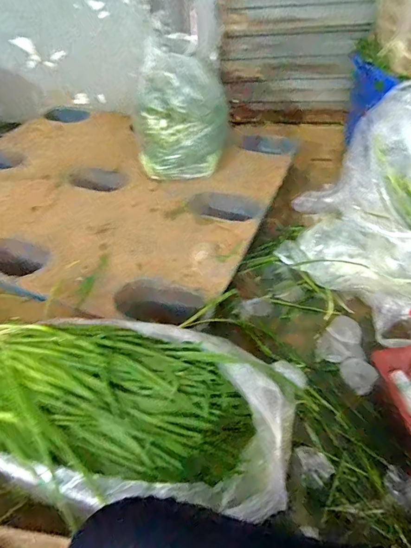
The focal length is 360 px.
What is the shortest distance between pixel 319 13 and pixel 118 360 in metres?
1.459

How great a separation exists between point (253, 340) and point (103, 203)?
62.6cm

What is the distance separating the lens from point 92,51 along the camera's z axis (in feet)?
4.747

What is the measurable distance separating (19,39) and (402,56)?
4.596 feet

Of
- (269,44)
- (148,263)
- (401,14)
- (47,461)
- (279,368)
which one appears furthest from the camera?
(269,44)

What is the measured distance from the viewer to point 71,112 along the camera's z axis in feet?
4.846

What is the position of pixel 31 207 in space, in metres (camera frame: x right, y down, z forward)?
(-0.538, -0.206, 1.104)

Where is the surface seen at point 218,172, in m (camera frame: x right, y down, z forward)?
(0.043, -0.331, 1.165)

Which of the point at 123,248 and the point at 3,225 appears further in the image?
the point at 3,225

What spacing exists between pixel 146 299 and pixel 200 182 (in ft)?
1.552

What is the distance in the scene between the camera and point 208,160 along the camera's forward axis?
3.553ft

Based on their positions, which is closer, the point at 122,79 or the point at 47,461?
the point at 47,461

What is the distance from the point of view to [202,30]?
1431 millimetres

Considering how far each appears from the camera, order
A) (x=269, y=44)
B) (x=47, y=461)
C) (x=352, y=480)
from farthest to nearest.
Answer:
(x=269, y=44) > (x=352, y=480) > (x=47, y=461)

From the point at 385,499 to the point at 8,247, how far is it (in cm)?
107.2

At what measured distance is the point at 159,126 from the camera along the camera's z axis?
100.6 cm

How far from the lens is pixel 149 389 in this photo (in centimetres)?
57.7

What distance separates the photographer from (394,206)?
0.984 m

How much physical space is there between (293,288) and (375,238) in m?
0.249

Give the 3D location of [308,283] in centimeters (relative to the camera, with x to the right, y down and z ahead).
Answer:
(27.7, 2.7, 96.2)

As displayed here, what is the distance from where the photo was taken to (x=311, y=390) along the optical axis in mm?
785

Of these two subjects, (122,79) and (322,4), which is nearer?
(322,4)

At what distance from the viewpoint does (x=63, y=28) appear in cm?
139.1
